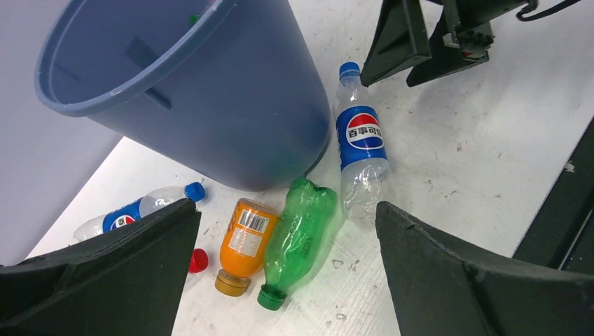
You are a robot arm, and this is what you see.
Q1. If you extend the line from the Pepsi bottle @ [365, 185] through the orange juice bottle @ [254, 218] beyond the orange juice bottle @ [254, 218], does it keep heading left or right horizontally?
A1. left

Q2. After the Pepsi bottle @ [365, 185] and the orange juice bottle @ [254, 218] trade places, the orange juice bottle @ [254, 218] ends up on which side of where it started in the image, right or left?
A2. right

